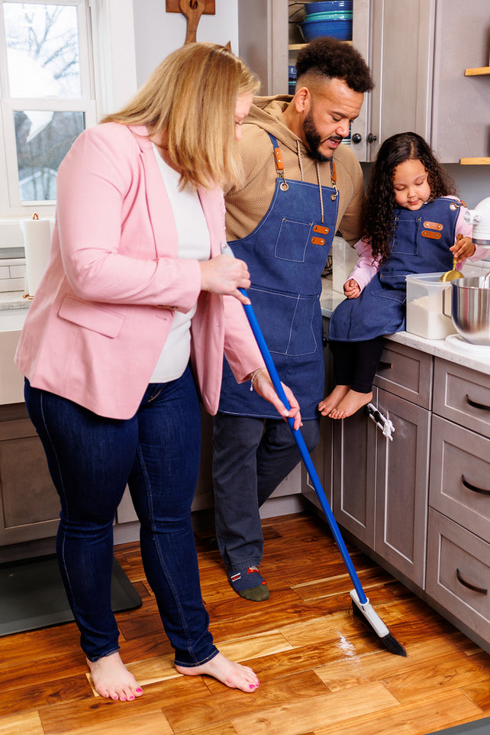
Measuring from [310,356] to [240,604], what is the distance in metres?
0.77

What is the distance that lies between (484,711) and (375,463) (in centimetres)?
77

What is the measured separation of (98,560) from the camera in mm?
1733

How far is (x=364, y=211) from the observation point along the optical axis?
7.75ft

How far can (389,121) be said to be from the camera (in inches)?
102

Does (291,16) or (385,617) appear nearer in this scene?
(385,617)

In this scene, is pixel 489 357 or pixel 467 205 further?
pixel 467 205

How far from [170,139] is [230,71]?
18 centimetres

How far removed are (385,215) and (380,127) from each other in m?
0.56

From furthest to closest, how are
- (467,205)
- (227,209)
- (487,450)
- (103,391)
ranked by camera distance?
(467,205) → (227,209) → (487,450) → (103,391)

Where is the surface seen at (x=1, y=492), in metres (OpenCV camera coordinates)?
(-0.75, 0.39, 2.36)

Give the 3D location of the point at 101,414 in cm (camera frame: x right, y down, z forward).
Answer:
(-29, 9, 153)

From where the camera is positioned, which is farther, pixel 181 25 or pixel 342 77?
pixel 181 25

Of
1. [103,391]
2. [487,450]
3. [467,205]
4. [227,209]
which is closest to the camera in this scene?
[103,391]

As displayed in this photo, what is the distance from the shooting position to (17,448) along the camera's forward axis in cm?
235

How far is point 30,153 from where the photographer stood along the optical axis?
2954mm

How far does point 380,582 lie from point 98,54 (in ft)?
7.21

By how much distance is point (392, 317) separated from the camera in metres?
2.18

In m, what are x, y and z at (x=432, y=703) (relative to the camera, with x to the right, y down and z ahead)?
(0.45, 0.80, 1.82)

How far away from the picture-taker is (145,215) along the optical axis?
4.89 ft

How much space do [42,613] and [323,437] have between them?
1.07 meters

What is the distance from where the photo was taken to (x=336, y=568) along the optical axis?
248 centimetres

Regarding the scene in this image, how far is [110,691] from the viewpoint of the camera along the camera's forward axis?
1.84m
